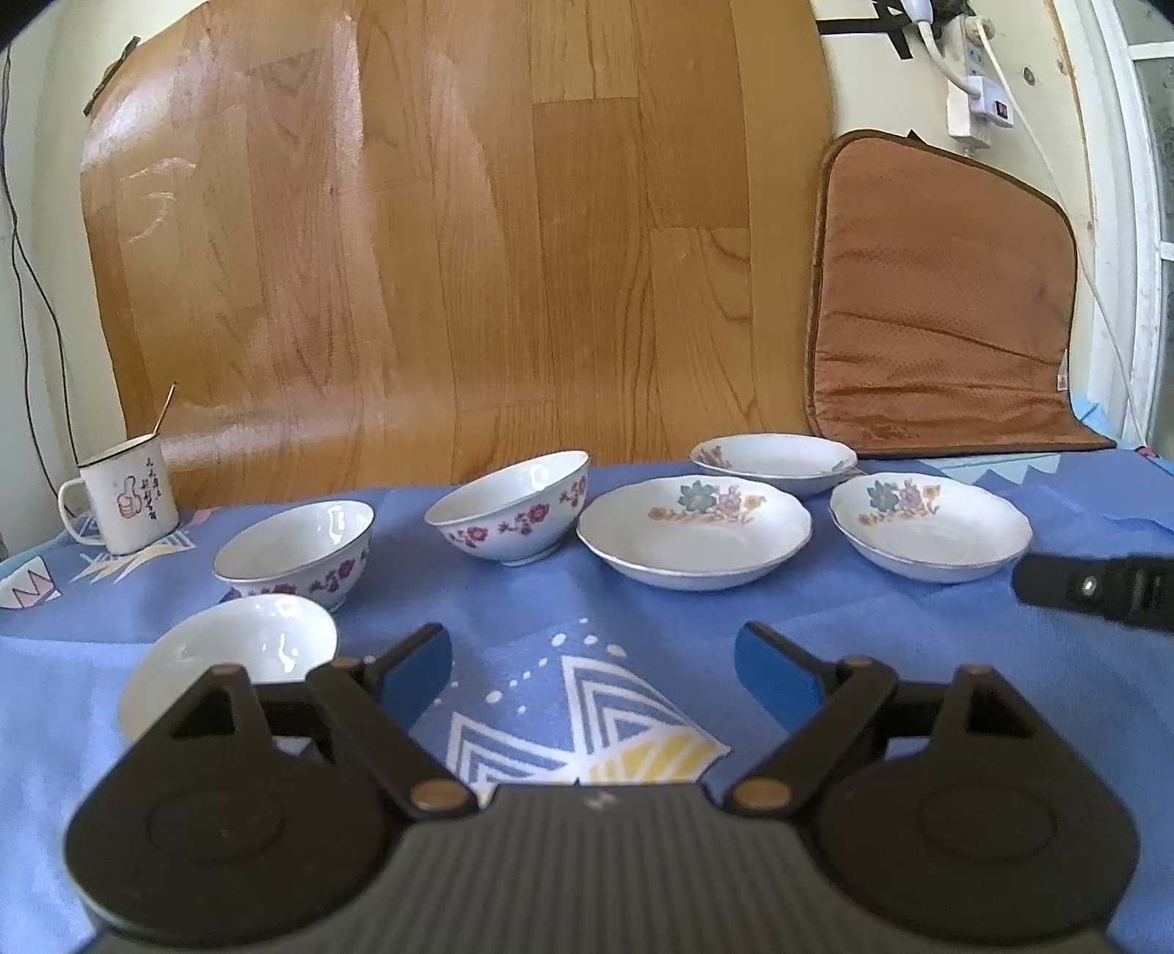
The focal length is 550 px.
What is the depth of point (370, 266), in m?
0.42
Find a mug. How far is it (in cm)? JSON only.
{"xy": [132, 505], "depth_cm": 33.5}
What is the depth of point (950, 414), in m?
0.46
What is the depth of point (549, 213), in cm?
41.5
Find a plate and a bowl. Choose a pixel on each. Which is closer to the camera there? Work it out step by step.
Plate: pixel (695, 534), depth: about 30.0 cm
Bowl: pixel (511, 518), depth: about 25.1 cm
Compare the depths: 25.1 < 30.0
Answer: bowl
